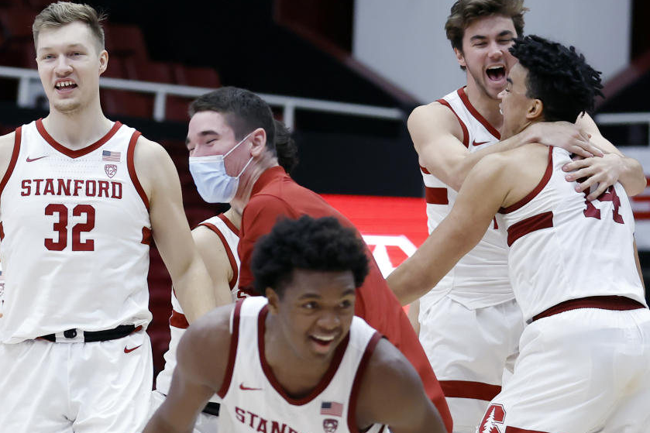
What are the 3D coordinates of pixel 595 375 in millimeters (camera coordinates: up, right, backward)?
(-520, 884, -6843)

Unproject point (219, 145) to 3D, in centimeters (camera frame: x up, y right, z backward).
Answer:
(28, -41, -816)

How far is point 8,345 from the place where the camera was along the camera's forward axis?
7.99 meters

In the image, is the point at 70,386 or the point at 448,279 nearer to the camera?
the point at 70,386

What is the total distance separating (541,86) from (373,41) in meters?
17.9

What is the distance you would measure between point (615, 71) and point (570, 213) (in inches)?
706

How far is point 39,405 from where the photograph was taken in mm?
7760

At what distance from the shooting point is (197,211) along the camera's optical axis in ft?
67.8

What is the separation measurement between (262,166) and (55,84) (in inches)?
34.6

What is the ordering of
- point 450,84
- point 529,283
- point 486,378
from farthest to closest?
1. point 450,84
2. point 486,378
3. point 529,283

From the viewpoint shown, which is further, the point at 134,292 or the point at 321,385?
the point at 134,292

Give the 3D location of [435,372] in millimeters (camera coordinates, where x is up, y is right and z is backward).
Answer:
(-675, 481, -9072)

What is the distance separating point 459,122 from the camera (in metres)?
9.24

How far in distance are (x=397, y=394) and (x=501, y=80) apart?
11.4 feet

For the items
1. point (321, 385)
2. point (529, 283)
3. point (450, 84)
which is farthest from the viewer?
point (450, 84)

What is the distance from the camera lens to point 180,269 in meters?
8.36

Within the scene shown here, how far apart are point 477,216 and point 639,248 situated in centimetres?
1301

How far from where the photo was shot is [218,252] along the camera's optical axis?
8818mm

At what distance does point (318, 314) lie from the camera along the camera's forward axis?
225 inches

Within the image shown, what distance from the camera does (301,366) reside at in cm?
603

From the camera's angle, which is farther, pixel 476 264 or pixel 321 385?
pixel 476 264

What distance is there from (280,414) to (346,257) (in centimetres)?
67

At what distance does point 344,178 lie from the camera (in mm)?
21033
